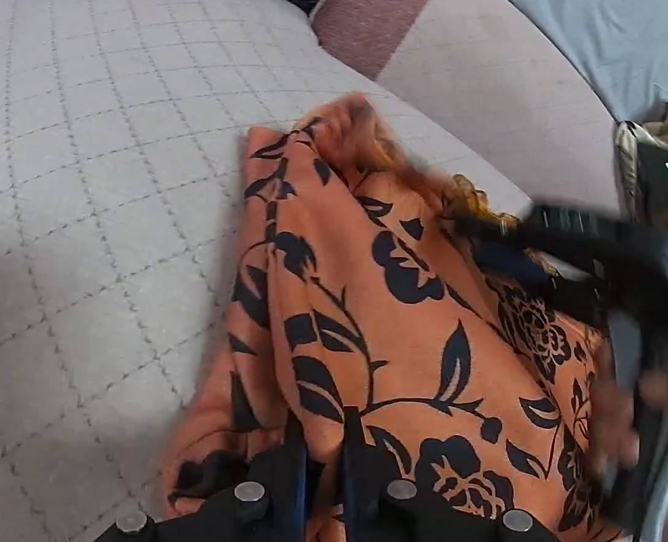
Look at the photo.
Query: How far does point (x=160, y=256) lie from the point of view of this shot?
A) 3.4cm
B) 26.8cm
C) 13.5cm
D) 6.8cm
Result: C) 13.5cm
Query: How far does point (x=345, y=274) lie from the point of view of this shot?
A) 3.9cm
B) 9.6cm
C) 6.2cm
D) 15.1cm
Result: D) 15.1cm
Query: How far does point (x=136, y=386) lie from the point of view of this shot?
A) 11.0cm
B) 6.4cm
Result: A) 11.0cm
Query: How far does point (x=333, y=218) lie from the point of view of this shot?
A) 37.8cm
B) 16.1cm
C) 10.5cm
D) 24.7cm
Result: B) 16.1cm
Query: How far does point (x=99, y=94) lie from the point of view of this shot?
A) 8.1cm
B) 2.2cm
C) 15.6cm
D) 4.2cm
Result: C) 15.6cm
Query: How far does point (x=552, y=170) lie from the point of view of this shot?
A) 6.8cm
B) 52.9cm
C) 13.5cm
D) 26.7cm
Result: B) 52.9cm
